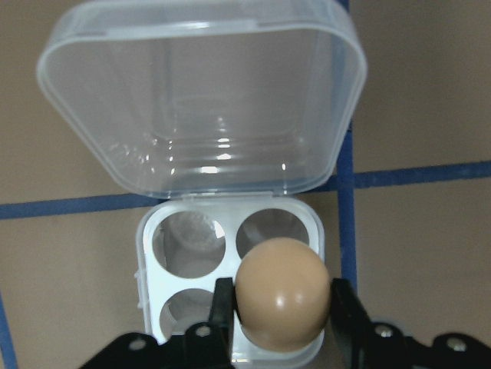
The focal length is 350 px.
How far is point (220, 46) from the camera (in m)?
0.210
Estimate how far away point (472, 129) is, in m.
0.229
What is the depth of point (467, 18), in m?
0.216
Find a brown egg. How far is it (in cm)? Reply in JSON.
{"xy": [282, 293], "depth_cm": 13.8}
